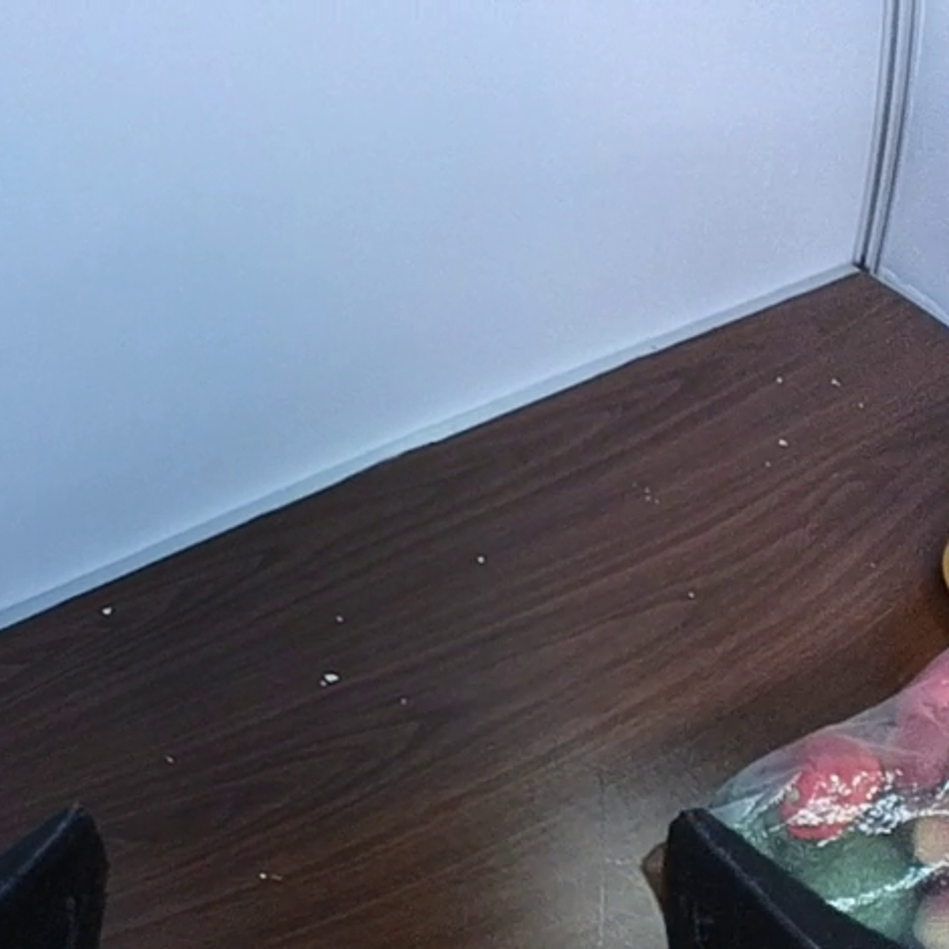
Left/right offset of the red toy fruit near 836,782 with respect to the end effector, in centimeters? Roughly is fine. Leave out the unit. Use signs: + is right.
+21

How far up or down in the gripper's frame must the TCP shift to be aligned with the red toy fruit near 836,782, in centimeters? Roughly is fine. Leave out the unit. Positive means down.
+13

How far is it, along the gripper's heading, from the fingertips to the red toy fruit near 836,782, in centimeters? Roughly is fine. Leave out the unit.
11

